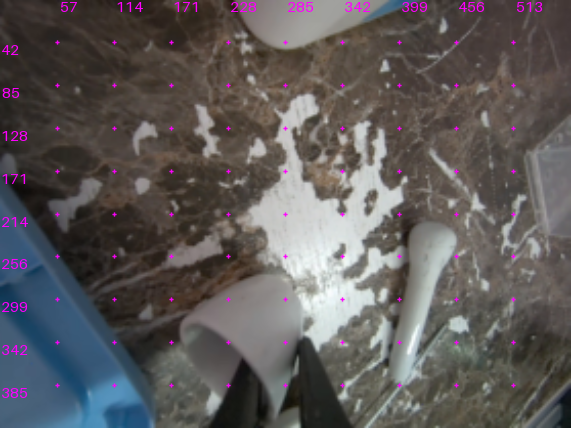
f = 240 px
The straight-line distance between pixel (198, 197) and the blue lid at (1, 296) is 7.2 cm.
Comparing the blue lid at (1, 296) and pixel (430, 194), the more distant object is pixel (430, 194).
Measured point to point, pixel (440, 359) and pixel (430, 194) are 12.2 cm apart.
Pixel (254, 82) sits 10.9 cm from the camera.
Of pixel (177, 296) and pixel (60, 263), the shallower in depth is pixel (60, 263).
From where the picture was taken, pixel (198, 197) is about 10.5 cm away.
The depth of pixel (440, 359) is 18.8 cm.
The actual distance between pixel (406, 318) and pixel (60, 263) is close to 17.5 cm.
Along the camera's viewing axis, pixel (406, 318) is 15.3 cm out.
